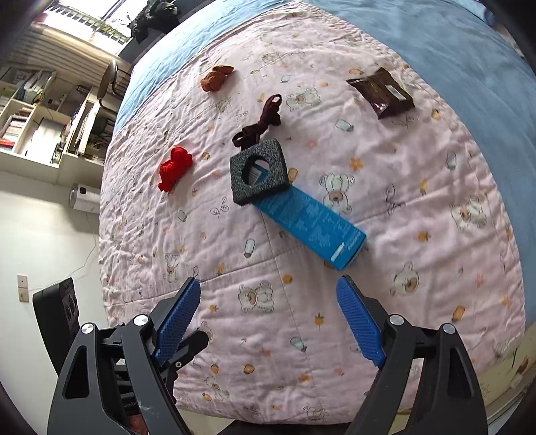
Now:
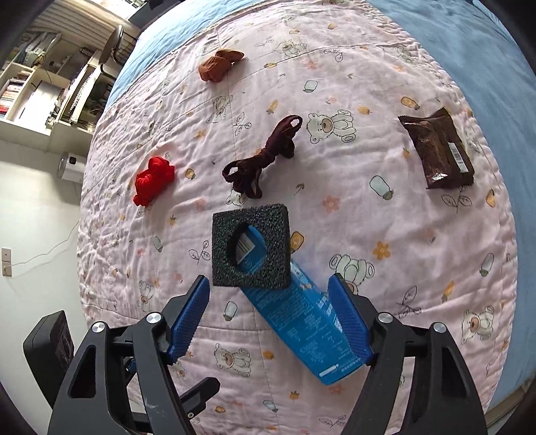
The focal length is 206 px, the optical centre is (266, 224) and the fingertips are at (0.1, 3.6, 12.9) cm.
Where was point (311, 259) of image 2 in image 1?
[305, 183]
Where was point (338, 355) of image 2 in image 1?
[340, 233]
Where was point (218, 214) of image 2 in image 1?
[233, 156]
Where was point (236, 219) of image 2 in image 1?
[246, 155]
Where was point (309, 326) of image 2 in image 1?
[311, 214]
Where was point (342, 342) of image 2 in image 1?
[339, 221]
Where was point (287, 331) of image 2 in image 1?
[295, 224]
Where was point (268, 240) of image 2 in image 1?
[269, 160]
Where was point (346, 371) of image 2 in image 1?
[353, 249]
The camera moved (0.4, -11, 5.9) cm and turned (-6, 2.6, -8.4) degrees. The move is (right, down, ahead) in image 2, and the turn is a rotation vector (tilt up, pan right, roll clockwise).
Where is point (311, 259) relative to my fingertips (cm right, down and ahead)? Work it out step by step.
Match in image 1: (305, 183)
Lens distortion: small
With the camera's turn undone = (305, 183) rotated by (6, -2.6, 8.4) degrees = (304, 166)
Disparity in y = 166 - 259 = -93 px
Pixels from centre = 166 - 224 = -58 px
Depth = (focal length × move down - pixels from centre × move ahead) / disparity = (206 × (-11) - (-58) × 5.9) / (-93) = (-2266 - (-342.2)) / (-93) = -1923.8 / (-93) = 20.7 cm
Right of the camera = (x - centre x) × depth / focal length = (311 - 266) × 20.7 / 206 = 4.5 cm
Down from the camera = (y - centre y) × depth / focal length = (259 - 224) × 20.7 / 206 = 3.5 cm
Offset = (right, down, depth) - fingertips = (4.5, 3.5, 20.7) - (0.1, 3.6, 12.9) = (4.4, -0.1, 7.8) cm
Is that point where the fingertips would close? no
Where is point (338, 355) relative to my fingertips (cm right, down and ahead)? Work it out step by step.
Match in image 1: (340, 233)
Lens distortion: too large to triangulate
Depth by eye ≈ 13.8 cm
Right of the camera ≈ 5.9 cm
Down from the camera ≈ 10.8 cm
Offset = (right, down, depth) - fingertips = (5.9, 10.8, 13.8) - (0.1, 3.6, 12.9) = (5.8, 7.2, 0.9) cm
Is that point where the fingertips would close? no
